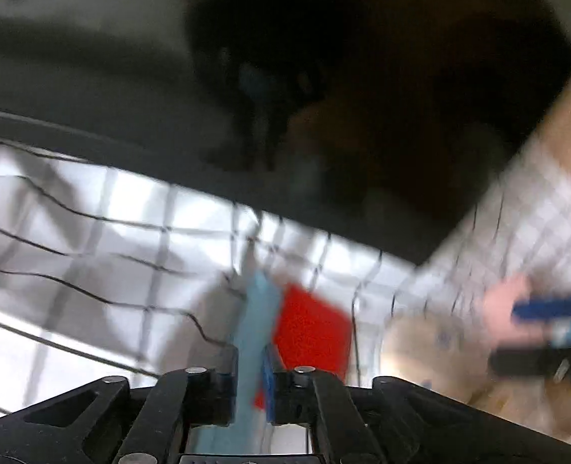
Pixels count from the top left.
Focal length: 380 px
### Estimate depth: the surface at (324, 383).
9.2 cm

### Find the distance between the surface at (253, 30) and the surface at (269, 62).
1.6 cm

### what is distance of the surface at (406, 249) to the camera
22.9 cm

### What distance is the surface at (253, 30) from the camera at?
13.7 cm

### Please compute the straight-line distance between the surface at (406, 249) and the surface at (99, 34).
20.5 cm

